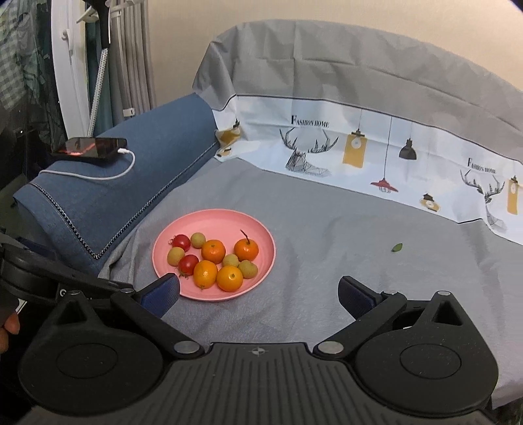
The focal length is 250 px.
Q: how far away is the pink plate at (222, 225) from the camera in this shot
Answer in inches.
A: 17.7
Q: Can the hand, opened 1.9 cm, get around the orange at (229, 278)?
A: No
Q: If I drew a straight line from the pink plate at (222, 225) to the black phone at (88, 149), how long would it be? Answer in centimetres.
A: 29.1
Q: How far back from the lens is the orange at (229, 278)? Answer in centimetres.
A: 33.1
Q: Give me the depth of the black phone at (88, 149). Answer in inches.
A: 13.6
